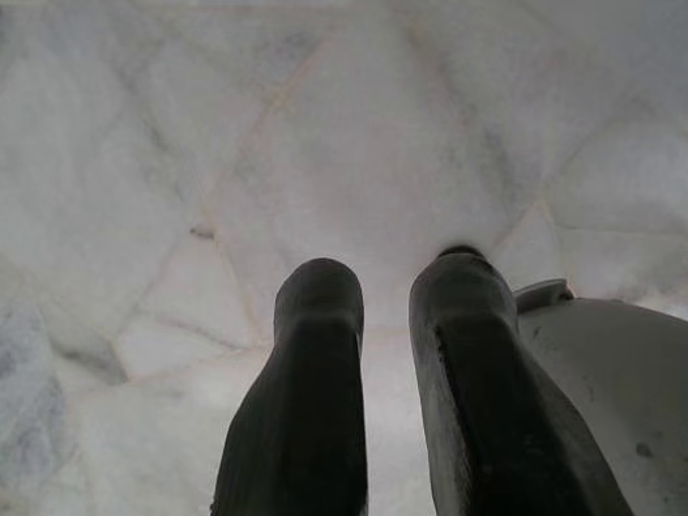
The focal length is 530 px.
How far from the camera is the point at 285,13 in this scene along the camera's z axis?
58.1cm

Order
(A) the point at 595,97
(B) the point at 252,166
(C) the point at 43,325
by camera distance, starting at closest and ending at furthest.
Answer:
(A) the point at 595,97
(B) the point at 252,166
(C) the point at 43,325

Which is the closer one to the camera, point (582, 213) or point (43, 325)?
point (582, 213)

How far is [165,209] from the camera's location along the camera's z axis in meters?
0.638

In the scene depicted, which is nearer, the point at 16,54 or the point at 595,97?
the point at 595,97

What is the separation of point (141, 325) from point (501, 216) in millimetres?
455

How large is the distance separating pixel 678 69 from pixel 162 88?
0.557m

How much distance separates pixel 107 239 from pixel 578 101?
0.567 meters

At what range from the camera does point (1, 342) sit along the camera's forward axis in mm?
705

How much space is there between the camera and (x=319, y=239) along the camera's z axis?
1.999 feet

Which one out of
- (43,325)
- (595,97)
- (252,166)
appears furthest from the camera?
(43,325)

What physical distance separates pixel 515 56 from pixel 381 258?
255 mm

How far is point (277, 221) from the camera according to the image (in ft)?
2.017

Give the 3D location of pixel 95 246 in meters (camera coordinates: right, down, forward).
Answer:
(-0.310, -0.015, 0.661)

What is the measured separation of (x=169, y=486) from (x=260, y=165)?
0.438 m

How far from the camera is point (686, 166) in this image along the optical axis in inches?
21.18

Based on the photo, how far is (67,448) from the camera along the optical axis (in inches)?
28.00

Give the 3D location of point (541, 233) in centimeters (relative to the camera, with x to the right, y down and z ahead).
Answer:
(21.3, -2.7, 56.8)

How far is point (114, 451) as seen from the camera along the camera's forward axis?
0.699 meters

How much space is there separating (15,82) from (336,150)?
1.356 ft

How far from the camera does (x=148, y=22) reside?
61.1cm

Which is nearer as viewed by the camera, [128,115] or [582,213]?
[582,213]

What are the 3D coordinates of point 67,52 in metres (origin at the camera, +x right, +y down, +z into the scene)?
(-0.332, -0.246, 0.635)
